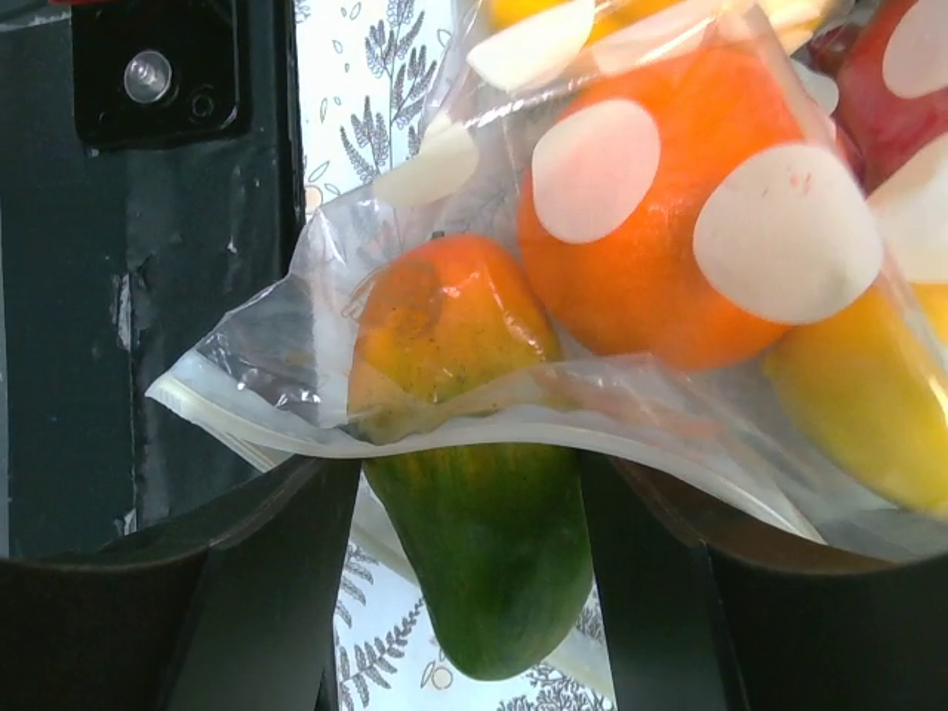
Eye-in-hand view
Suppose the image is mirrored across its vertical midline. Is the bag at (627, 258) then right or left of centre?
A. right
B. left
B.
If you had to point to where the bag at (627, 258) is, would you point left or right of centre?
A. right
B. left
A.
